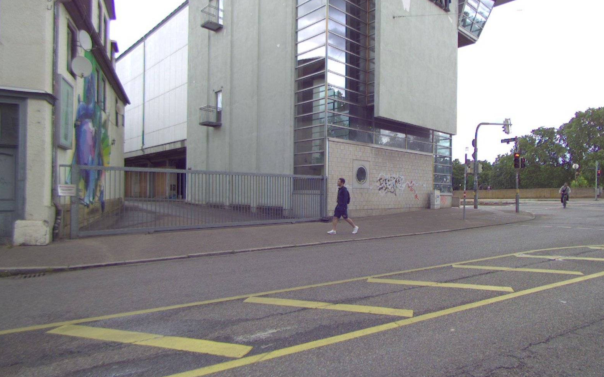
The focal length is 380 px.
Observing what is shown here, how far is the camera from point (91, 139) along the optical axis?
51.9ft

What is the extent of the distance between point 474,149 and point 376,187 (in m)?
9.94

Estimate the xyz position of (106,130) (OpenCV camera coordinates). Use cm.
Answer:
(-946, -272, 1907)

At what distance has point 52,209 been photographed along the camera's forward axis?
34.5ft

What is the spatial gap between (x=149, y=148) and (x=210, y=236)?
29.6m

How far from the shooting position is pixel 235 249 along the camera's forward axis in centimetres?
951

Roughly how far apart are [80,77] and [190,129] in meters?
13.7

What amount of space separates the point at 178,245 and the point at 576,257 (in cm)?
902

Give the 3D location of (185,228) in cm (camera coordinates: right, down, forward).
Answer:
(-384, 127, 1291)

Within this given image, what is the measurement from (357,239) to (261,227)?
12.6 ft

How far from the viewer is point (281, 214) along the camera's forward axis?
1577 cm

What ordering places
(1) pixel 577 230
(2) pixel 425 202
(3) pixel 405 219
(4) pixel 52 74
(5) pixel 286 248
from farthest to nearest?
(2) pixel 425 202, (3) pixel 405 219, (1) pixel 577 230, (4) pixel 52 74, (5) pixel 286 248

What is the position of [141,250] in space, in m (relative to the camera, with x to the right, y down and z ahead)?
(-3.74, 1.39, 9.18)

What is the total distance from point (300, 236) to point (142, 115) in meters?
33.4

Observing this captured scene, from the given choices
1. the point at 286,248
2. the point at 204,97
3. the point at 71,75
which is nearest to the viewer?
the point at 286,248

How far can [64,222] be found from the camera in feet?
38.7

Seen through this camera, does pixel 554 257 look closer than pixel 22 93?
Yes

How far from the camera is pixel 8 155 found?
9904mm

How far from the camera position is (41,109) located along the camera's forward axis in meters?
9.94

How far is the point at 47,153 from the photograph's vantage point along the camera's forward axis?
34.0 feet

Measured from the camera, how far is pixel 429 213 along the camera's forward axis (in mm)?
18099

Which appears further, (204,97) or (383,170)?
(204,97)
